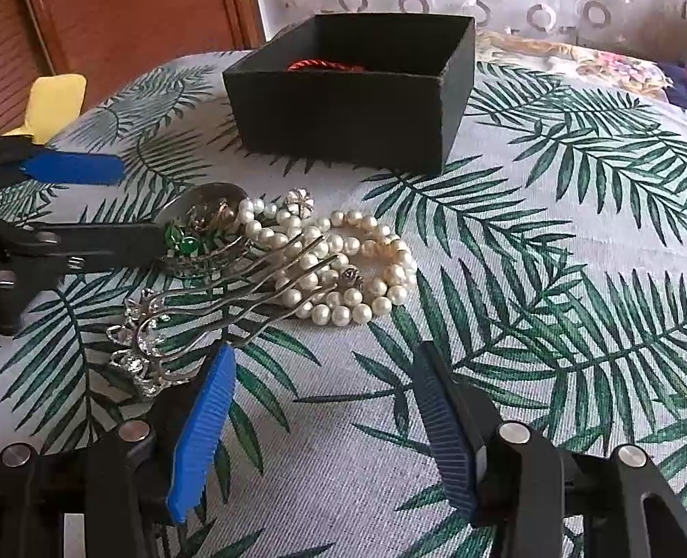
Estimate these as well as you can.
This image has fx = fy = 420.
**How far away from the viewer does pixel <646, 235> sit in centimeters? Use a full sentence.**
From the viewpoint of this photo, pixel <646, 235> is 17 cm away.

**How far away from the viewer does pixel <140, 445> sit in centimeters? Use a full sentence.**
From the viewpoint of this photo, pixel <140, 445> is 7 cm away.

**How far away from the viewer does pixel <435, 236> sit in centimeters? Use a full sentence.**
From the viewpoint of this photo, pixel <435, 236> is 18 cm away.

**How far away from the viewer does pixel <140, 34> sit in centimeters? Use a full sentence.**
From the viewpoint of this photo, pixel <140, 34> is 89 cm away.

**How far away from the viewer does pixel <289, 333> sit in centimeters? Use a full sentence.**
From the viewpoint of this photo, pixel <289, 333> is 16 cm away.

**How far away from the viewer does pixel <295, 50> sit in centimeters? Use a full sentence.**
From the viewpoint of this photo, pixel <295, 50> is 27 cm away.

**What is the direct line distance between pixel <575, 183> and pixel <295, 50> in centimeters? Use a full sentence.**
Measured in 3D, the distance from pixel <575, 183> to pixel <295, 50> is 21 cm.

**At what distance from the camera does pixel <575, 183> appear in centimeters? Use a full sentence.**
From the viewpoint of this photo, pixel <575, 183> is 20 cm away.

